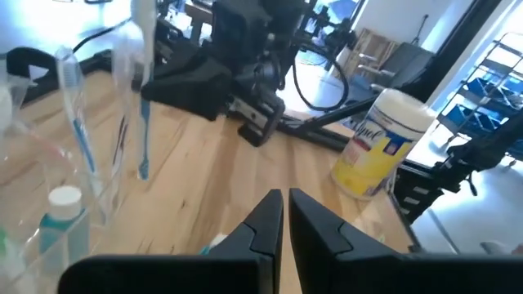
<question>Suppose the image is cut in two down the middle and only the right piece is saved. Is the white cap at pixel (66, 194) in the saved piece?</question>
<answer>no</answer>
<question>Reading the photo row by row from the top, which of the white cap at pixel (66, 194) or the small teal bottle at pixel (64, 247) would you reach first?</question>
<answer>the white cap</answer>
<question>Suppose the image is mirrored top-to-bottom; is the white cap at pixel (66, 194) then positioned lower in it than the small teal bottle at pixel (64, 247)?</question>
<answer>yes</answer>
